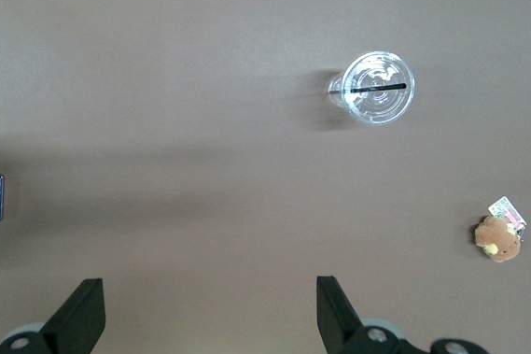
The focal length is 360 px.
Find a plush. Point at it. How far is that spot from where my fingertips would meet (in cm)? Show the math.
Where the fingertips would meet: at (210, 283), depth: about 16.4 cm
Plush: at (496, 236), depth: about 62.3 cm
Forward = object depth - fingertip depth = 62.3 - 16.4 = 45.9 cm
Right of the fingertips: about 46.8 cm
Down from the fingertips: about 8.8 cm
Total distance = sqrt(forward^2 + right^2 + down^2) = sqrt(45.9^2 + 46.8^2 + 8.8^2) = 66.1 cm
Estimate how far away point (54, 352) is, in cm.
11.0
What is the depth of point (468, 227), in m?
0.648
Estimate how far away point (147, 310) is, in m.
0.681
